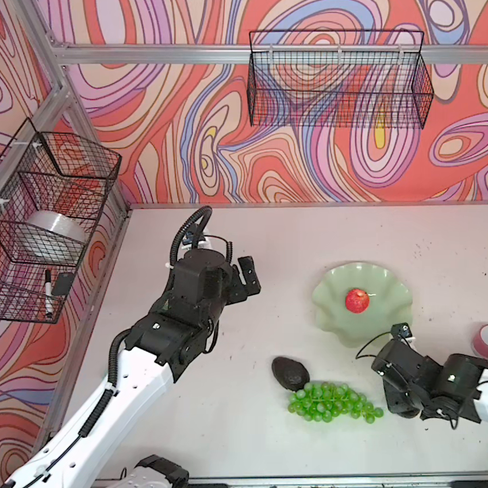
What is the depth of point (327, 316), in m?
0.968
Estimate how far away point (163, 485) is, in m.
0.622
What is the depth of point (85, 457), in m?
0.421
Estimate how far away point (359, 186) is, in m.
1.243
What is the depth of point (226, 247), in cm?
66.0
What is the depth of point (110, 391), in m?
0.465
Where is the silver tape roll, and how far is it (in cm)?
(68, 231), 74.8 cm
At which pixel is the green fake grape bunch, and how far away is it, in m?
(319, 402), 0.837 m
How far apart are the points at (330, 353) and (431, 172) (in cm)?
61.5
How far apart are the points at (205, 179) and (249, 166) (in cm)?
13.5
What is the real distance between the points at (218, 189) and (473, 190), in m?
0.758
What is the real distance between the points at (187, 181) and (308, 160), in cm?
35.4
